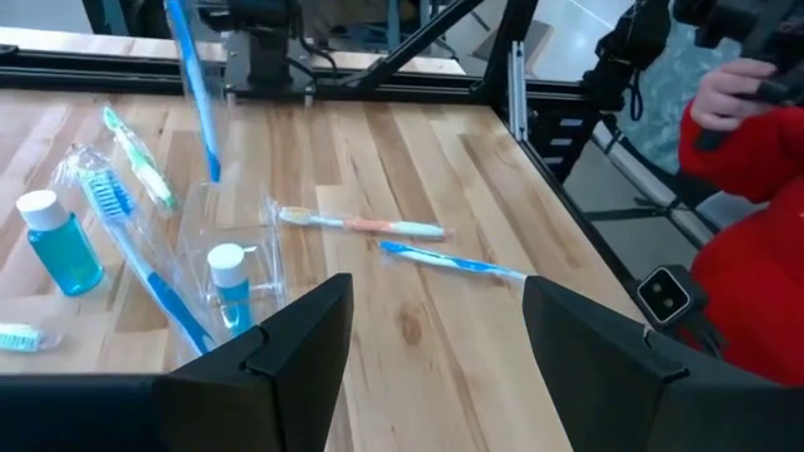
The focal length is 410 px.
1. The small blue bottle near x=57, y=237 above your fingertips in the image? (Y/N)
Y.
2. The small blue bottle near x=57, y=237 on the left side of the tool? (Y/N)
Y
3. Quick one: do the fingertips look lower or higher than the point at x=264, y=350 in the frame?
In the frame, the fingertips appear higher than the point at x=264, y=350.
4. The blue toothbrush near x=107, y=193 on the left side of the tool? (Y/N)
Y
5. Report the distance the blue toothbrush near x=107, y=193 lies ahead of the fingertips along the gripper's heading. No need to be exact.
0.11 metres more.
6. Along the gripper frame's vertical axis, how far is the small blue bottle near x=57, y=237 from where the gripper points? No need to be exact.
Go 0.05 metres down.
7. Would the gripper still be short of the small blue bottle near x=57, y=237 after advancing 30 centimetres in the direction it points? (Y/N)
N
